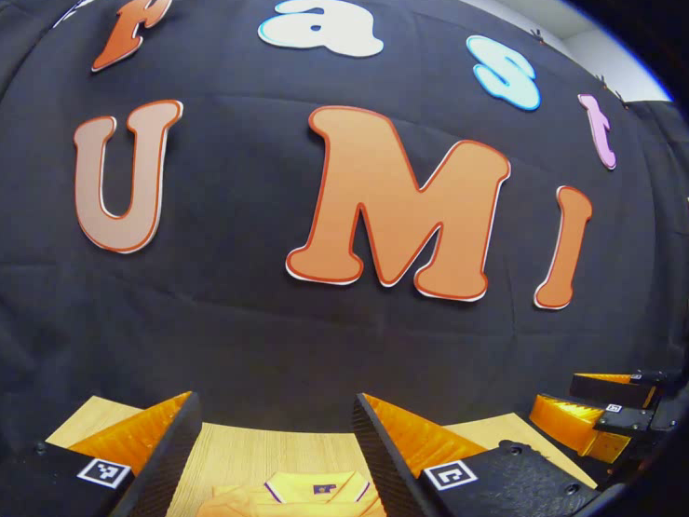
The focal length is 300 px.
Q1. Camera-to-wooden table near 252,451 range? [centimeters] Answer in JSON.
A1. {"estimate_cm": 33.6}

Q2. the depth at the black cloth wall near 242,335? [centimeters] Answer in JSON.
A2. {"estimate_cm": 31.3}

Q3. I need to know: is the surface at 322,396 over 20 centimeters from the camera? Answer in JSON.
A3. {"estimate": true}

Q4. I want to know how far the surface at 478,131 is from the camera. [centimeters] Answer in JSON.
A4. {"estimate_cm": 32.6}

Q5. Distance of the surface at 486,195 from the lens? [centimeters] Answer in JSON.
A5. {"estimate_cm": 33.8}

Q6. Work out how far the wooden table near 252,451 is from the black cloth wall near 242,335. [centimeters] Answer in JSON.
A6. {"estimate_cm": 22.3}

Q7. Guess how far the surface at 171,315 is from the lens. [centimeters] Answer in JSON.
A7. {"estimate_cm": 29.6}

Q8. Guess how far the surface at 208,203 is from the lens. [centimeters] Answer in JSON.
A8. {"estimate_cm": 28.4}

